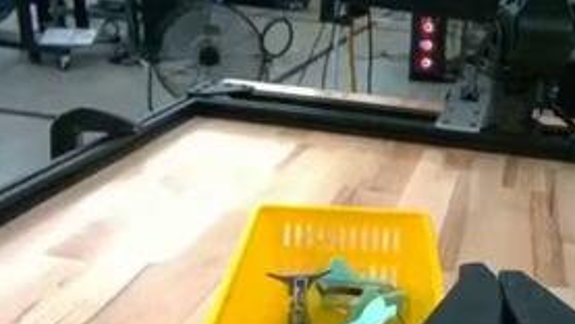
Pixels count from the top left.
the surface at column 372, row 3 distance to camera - 1.09 m
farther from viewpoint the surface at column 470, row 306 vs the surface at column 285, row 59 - the surface at column 285, row 59
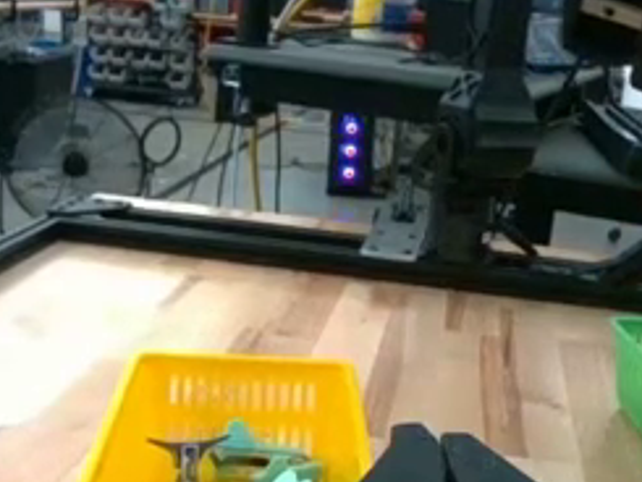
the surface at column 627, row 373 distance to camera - 0.54 m
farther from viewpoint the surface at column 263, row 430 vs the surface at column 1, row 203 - the surface at column 1, row 203
